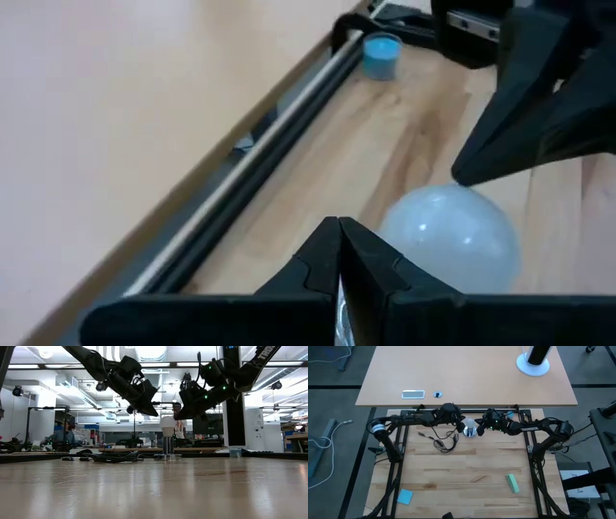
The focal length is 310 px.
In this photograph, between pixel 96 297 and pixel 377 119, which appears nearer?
pixel 96 297

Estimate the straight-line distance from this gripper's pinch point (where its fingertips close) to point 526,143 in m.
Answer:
0.09

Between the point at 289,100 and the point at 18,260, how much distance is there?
12.91 inches

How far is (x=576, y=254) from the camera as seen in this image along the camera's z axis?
26.8 cm

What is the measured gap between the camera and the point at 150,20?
556 mm

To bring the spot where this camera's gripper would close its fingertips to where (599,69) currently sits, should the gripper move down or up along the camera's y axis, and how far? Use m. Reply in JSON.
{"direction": "up", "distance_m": 0.060}

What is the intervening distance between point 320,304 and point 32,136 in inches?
19.23

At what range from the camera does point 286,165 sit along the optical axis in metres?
0.34

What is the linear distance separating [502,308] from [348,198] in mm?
278

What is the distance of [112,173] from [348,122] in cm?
27.2

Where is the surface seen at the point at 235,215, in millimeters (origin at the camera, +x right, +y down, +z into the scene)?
(-72, 38, 298)

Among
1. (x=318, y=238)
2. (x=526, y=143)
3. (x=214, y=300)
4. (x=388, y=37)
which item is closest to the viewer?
(x=214, y=300)

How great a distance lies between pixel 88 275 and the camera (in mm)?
265

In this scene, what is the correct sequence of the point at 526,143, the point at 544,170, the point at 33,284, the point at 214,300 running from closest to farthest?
the point at 214,300 < the point at 526,143 < the point at 33,284 < the point at 544,170

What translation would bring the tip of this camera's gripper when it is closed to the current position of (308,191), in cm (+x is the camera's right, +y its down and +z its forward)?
(-1.2, -0.3, 20.9)

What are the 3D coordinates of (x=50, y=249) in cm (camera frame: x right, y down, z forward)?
(-23.7, 6.7, 28.1)

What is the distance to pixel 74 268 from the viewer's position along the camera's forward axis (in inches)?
10.56

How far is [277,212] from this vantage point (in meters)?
0.30

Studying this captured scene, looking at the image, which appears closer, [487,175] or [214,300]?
[214,300]

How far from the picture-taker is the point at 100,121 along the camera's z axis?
0.39 meters

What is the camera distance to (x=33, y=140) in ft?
1.22

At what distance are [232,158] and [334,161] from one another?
11.7 centimetres

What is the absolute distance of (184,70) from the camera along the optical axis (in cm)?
45.2

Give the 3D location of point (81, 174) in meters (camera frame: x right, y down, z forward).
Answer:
(-0.250, -0.002, 0.336)

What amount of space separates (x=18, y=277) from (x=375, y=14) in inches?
21.90

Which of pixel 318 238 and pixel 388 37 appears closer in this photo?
pixel 318 238

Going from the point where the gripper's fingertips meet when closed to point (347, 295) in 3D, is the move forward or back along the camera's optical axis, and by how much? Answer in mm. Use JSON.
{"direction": "back", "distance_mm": 20}
